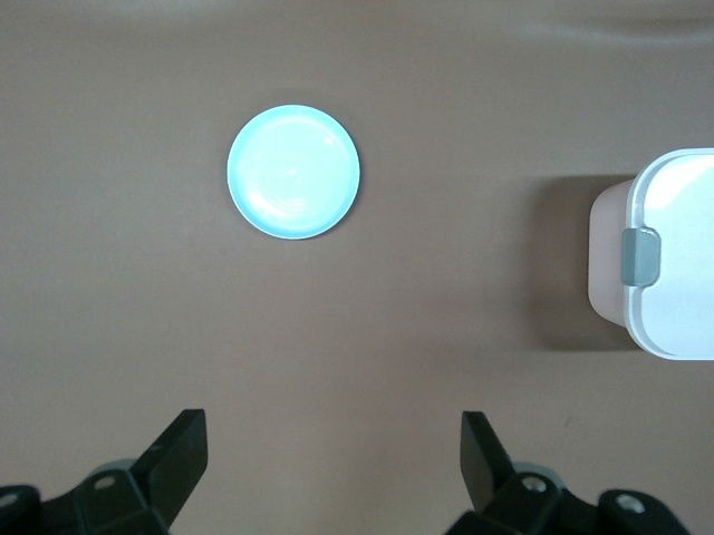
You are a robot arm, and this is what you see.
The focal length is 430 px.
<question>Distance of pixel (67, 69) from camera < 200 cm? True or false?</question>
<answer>true</answer>
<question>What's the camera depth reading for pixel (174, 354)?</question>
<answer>64 cm</answer>
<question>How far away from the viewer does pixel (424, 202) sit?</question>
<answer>62 cm</answer>
